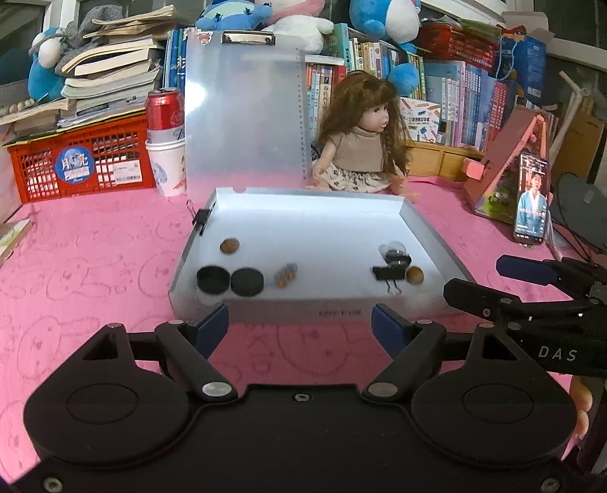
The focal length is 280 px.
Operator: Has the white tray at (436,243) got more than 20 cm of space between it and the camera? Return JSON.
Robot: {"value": true}
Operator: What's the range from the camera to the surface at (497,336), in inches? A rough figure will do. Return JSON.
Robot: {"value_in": 3}
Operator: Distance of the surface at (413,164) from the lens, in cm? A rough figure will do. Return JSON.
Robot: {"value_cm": 61}
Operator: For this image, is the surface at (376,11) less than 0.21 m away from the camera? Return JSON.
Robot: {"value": false}
